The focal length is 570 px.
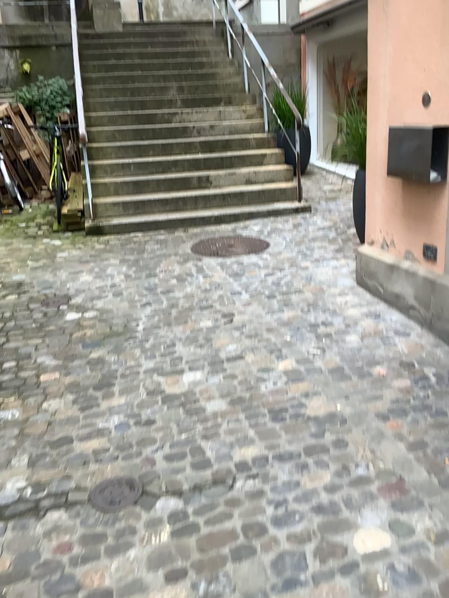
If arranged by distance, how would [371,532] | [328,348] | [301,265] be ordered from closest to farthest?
[371,532]
[328,348]
[301,265]

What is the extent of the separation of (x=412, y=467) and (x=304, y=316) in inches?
58.2

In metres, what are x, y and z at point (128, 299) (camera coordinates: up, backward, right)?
(-0.01, -4.01, -0.66)

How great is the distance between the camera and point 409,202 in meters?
3.30

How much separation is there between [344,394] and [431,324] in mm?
871

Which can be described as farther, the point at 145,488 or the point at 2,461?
the point at 2,461

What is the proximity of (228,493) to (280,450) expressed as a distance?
12.3 inches

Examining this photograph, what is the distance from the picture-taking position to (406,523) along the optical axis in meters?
1.95

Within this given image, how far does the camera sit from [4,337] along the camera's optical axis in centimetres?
352

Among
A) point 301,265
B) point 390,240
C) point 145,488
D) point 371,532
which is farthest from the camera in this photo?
point 301,265

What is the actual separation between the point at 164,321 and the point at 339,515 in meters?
1.89

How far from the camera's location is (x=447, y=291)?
3.03 meters

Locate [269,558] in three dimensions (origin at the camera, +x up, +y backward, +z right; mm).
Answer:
(-820, -1848, 142)

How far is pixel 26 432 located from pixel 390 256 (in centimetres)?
229

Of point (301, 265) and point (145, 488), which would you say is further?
point (301, 265)

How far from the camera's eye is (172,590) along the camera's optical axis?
176 centimetres

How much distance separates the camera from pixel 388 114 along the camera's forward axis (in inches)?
131

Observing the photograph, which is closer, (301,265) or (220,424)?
(220,424)

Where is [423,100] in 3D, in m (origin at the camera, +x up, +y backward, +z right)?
(1.06, -3.01, 1.06)

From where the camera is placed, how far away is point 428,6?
113 inches

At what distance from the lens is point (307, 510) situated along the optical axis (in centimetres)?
204

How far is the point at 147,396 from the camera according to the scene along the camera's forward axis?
9.15ft

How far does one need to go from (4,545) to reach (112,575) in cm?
41
